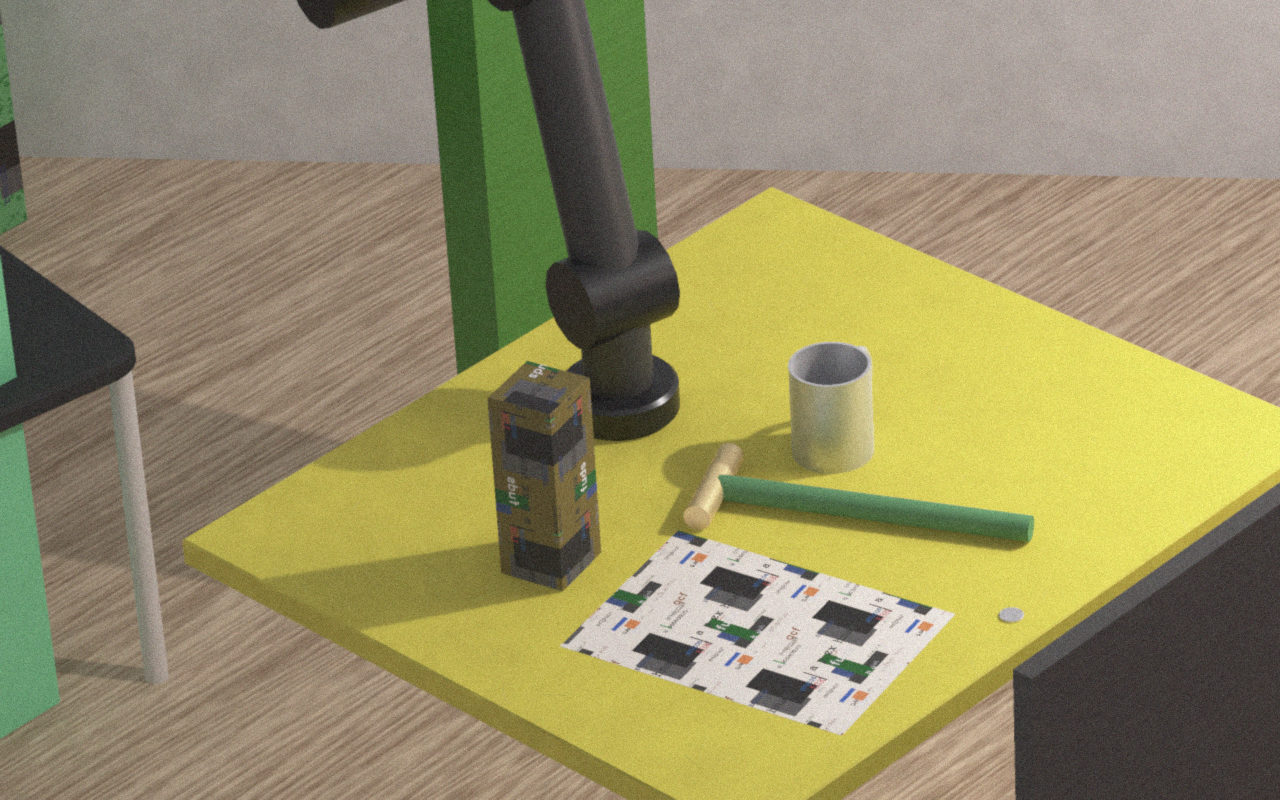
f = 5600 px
**For this image, determine the depth of the spot at (329, 330).
Options: 7.25 m | 11.51 m | 4.56 m**
7.25 m

**ok so the spot at (2, 104) and the mug at (831, 407), which one is further away from the camera in this shot
Options: the mug at (831, 407) | the spot at (2, 104)**
the spot at (2, 104)

**Please tell me the depth of the hammer at (841, 503) as seen from the camera.
Options: 1.49 m | 9.87 m | 2.80 m | 5.26 m**
5.26 m

**Estimate how far from the lens the spot at (545, 303) is.
Options: 4.02 m | 6.47 m**
6.47 m

**In this image, which is closer: the coin at (1011, 615) or the spot at (900, 227)?
Options: the coin at (1011, 615) | the spot at (900, 227)**
the coin at (1011, 615)

**Any idea how far the coin at (1011, 615) is from the spot at (2, 104)?
Options: 4.95 m | 2.63 m | 17.49 m | 9.30 m**
2.63 m

**From where the camera stands, is the spot at (52, 394) or the spot at (1147, 375) closer?
Options: the spot at (1147, 375) | the spot at (52, 394)**
the spot at (1147, 375)

